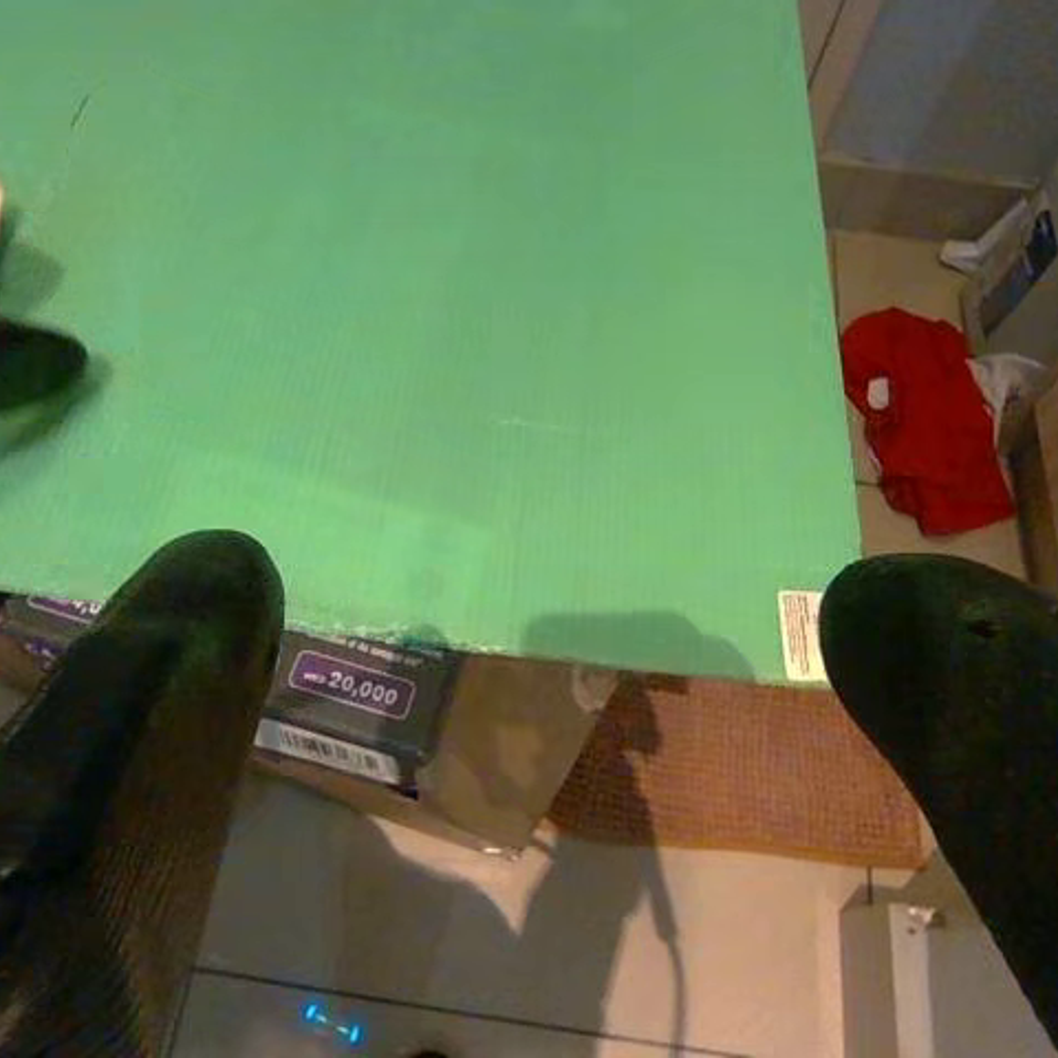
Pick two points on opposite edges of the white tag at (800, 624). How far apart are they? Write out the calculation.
Real size ~ 2.7 cm
Edge pixels: (799, 590), (804, 681)
Size in the image = sqrt((804 - 799)**2 + (681 - 590)**2) = 91 px
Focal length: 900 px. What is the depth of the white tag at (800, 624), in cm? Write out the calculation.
Depth = focal length * real size / size in the image = 900 * 2.7 / 91 = 26.7 cm
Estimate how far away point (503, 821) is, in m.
0.60
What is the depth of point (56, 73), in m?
0.36
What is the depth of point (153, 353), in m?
0.29
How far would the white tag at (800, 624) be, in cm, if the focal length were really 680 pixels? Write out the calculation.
Depth = focal length * real size / size in the image = 680 * 2.7 / 91 = 20.2 cm
